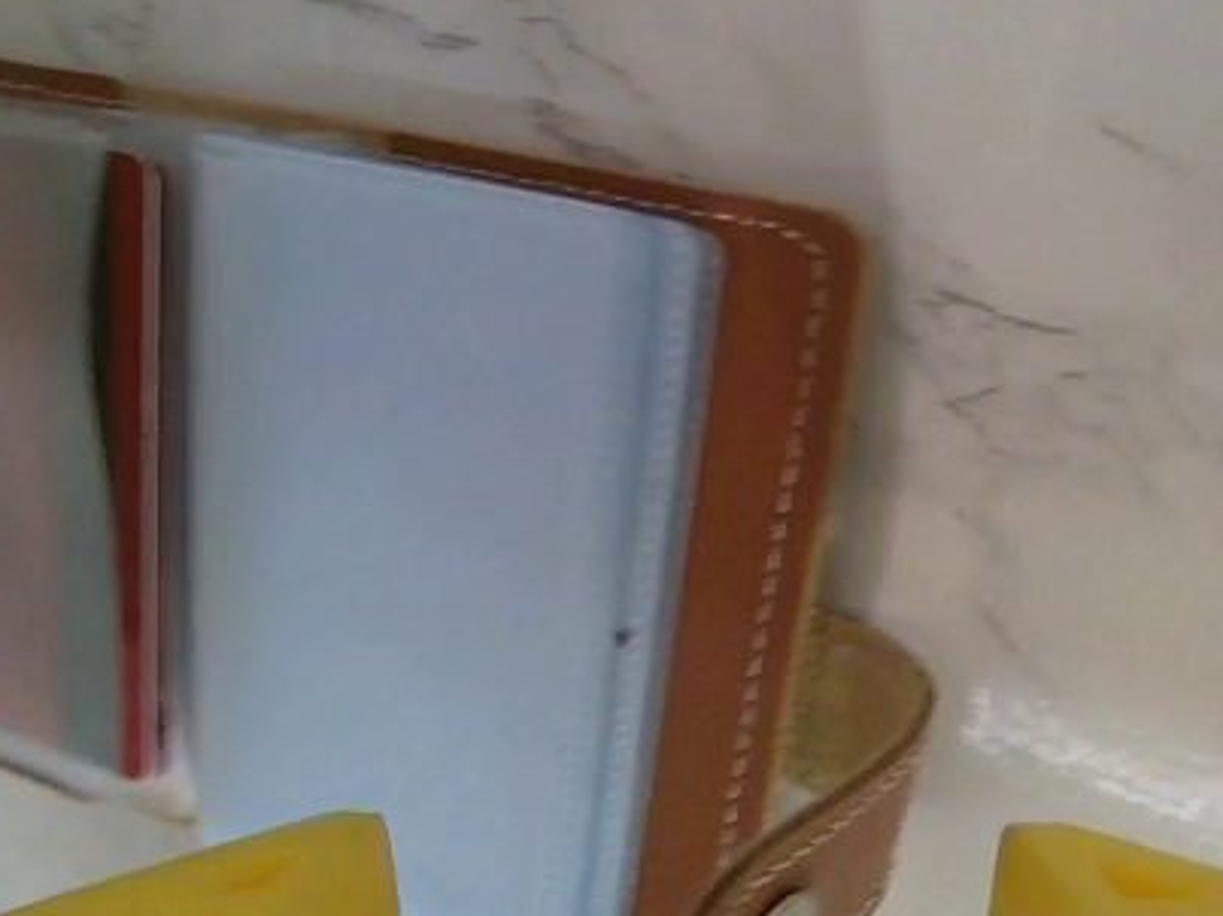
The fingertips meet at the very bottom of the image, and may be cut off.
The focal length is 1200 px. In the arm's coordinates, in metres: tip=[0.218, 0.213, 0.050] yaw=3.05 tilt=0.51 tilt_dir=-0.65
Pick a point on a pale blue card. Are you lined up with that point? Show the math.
Pale blue card: pixel (432, 562)
Going straight down, the gripper lands at: (834, 723)
Gap right in the picture: about -0.044 m
Gap up in the picture: about 0.013 m
Picture right, in the arm's axes = (cos(yaw), sin(yaw)) = (cos(3.05), sin(3.05)) = (-0.996, 0.091)
Picture up, in the arm's axes = (-sin(yaw), cos(yaw)) = (-0.091, -0.996)
Move = gap right * picture right + gap up * picture up = -0.044 * (-0.996, 0.091) + 0.013 * (-0.091, -0.996) = (0.043, -0.017) m
Goal = tip + move = (0.218, 0.213) + (0.043, -0.017) = (0.261, 0.196) m
Distance to move = sqrt(0.043^2 + (-0.017)^2) = 0.046 m
Lined up (within 0.02 m)? 0.046 >= 0.02, so no
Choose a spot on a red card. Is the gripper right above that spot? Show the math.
Red card: pixel (128, 444)
Going straight down, the gripper lands at: (834, 723)
Gap right in the picture: about -0.091 m
Gap up in the picture: about 0.023 m
Picture right, in the arm's axes = (cos(yaw), sin(yaw)) = (cos(3.05), sin(3.05)) = (-0.996, 0.091)
Picture up, in the arm's axes = (-sin(yaw), cos(yaw)) = (-0.091, -0.996)
Move = gap right * picture right + gap up * picture up = -0.091 * (-0.996, 0.091) + 0.023 * (-0.091, -0.996) = (0.089, -0.031) m
Goal = tip + move = (0.218, 0.213) + (0.089, -0.031) = (0.307, 0.182) m
Distance to move = sqrt(0.089^2 + (-0.031)^2) = 0.094 m
Lined up (within 0.02 m)? 0.094 >= 0.02, so no
